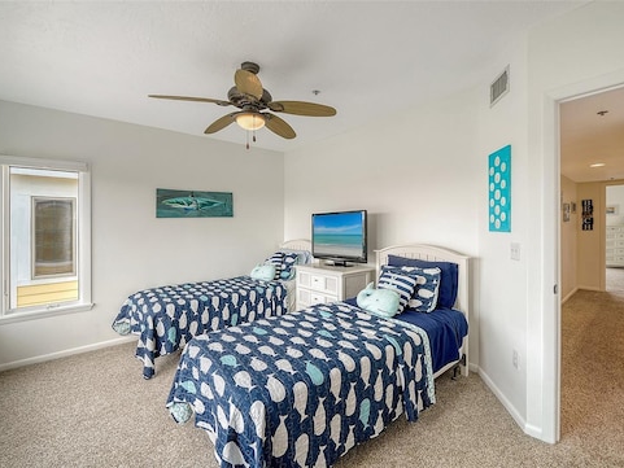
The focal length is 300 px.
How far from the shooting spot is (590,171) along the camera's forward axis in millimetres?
4408

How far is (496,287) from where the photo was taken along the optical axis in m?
2.30

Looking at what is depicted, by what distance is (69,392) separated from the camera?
9.07 ft

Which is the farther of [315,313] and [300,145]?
[300,145]

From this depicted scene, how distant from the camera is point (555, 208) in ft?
5.58

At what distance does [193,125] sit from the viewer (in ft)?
12.6

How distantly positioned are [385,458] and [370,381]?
454 millimetres

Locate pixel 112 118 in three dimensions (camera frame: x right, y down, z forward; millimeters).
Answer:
(-2189, -1295, 3701)

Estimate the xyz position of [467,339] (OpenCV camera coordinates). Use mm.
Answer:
(1409, 939, 2573)

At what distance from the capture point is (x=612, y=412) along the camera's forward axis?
1.92 metres

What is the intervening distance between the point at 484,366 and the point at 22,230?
4662 mm

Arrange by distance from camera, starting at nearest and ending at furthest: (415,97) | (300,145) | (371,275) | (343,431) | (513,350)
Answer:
(343,431)
(513,350)
(415,97)
(371,275)
(300,145)

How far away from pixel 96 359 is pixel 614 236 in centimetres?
1214

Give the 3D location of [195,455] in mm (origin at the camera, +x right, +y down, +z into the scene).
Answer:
(-668, 1310, 1895)

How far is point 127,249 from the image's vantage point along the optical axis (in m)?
3.86

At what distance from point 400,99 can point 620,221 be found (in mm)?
10011

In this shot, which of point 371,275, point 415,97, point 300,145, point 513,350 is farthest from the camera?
point 300,145

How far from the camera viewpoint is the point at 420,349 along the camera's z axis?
2026 millimetres

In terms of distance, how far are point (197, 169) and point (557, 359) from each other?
4314mm

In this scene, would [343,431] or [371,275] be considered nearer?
[343,431]

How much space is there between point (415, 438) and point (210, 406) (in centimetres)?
126

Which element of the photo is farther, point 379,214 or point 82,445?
point 379,214

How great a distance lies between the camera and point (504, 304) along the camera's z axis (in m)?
2.17
